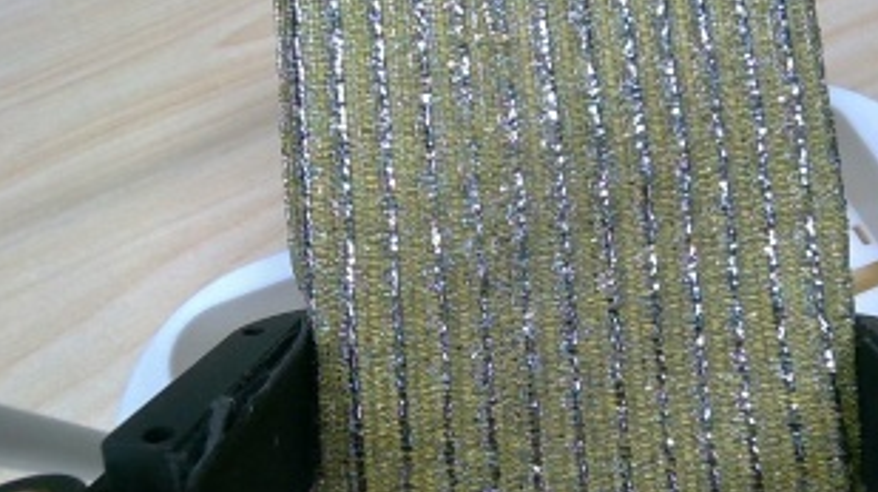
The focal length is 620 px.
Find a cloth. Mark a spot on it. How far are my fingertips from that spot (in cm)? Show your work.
Where the fingertips would meet: pixel (581, 354), depth ~ 11.4 cm
Cloth: pixel (566, 206), depth ~ 8.7 cm
Forward = object depth - fingertip depth = 8.7 - 11.4 = -2.7 cm
Right of the fingertips ~ -0.4 cm
Down from the fingertips ~ -2.2 cm
Distance = sqrt(forward**2 + right**2 + down**2) = sqrt((-2.7)**2 + (-0.4)**2 + (-2.2)**2) = 3.5 cm
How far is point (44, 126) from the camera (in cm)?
16.5
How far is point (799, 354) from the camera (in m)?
0.09
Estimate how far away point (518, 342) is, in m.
0.09
